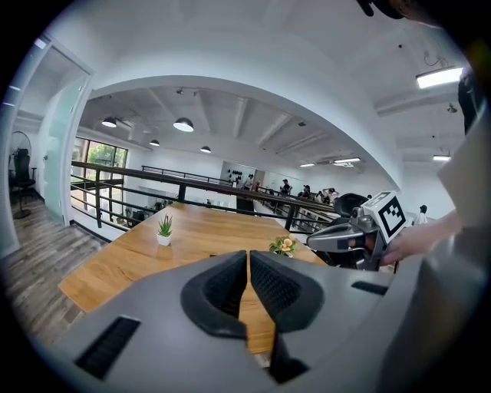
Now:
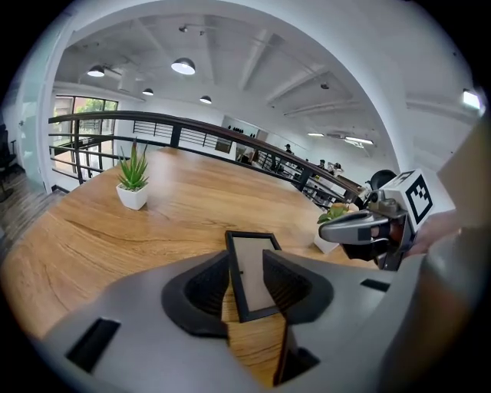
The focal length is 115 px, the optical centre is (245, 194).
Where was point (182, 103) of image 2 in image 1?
[185, 153]
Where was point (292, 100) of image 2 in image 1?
[280, 140]
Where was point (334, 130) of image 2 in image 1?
[323, 157]
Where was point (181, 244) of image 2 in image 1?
[188, 260]
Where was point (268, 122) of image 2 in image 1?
[262, 162]
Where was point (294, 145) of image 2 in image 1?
[290, 178]
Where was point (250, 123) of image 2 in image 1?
[247, 165]
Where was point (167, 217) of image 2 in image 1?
[181, 249]
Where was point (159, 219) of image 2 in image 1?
[177, 249]
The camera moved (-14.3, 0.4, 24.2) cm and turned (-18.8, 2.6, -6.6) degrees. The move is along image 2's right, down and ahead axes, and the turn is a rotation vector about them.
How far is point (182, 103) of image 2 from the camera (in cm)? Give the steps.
Same point in image 1: (185, 153)
Lens distortion: too large to triangulate
Depth by eye ~ 401.9 cm
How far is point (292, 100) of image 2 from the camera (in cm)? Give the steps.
Same point in image 1: (280, 140)
Lens distortion: too large to triangulate
Depth by eye ~ 365.4 cm
